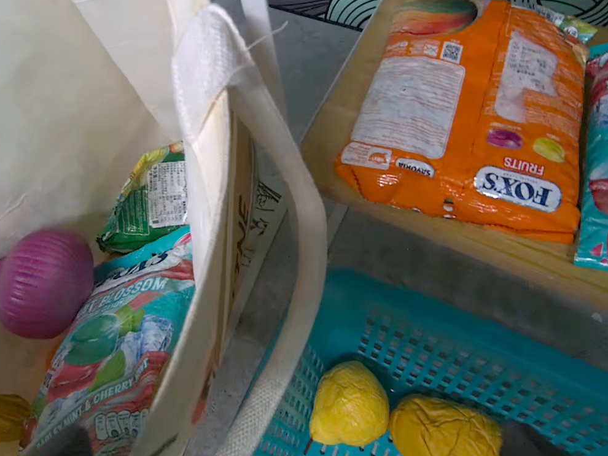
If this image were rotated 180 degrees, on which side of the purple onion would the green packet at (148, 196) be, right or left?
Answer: left
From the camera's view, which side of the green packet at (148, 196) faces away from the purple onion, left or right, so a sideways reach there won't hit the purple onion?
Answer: right
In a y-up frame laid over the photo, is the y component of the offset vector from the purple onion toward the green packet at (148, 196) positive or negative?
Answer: positive
